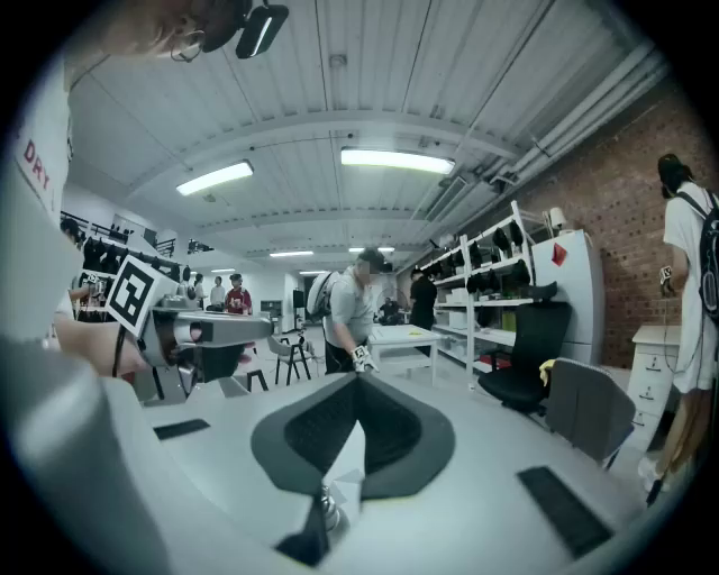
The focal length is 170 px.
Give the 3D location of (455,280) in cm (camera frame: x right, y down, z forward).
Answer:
(151.1, -12.6, 253.6)

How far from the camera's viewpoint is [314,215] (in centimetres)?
306.0

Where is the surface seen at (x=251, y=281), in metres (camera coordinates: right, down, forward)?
(-3.479, -0.205, 4.685)

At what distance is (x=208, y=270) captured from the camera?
424.5 cm

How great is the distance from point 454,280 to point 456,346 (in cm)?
106.4

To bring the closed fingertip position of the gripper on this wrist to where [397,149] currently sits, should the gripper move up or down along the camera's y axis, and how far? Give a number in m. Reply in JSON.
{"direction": "up", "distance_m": 1.432}

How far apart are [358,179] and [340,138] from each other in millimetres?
756

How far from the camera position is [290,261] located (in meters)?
4.711

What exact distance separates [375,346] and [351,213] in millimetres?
2656

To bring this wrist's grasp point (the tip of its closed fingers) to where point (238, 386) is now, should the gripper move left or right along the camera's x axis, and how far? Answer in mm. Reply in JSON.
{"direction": "left", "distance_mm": 536}

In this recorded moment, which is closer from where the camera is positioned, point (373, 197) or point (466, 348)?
point (466, 348)

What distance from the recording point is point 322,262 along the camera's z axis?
480.2 centimetres

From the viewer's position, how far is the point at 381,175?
7.137 ft

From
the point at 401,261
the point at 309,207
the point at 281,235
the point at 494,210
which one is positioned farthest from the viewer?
the point at 401,261

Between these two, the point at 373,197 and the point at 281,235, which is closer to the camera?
the point at 373,197

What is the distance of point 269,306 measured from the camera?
186.81 inches

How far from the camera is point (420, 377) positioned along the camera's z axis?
84.06 inches

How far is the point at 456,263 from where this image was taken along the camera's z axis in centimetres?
243.3

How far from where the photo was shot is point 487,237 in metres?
1.762

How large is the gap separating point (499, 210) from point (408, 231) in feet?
6.880

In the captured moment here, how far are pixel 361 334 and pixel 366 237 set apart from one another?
331.6cm

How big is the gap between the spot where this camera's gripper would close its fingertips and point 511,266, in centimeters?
213.2

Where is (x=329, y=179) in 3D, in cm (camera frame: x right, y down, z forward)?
(-48.4, -160.1, 219.8)

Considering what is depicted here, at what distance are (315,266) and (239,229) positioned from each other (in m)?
2.238

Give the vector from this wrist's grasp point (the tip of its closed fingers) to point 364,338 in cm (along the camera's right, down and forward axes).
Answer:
(2.3, 38.6, 131.1)

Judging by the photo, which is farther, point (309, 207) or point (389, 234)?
point (389, 234)

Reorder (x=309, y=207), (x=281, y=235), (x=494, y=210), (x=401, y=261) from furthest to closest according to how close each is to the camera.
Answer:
(x=401, y=261), (x=281, y=235), (x=309, y=207), (x=494, y=210)
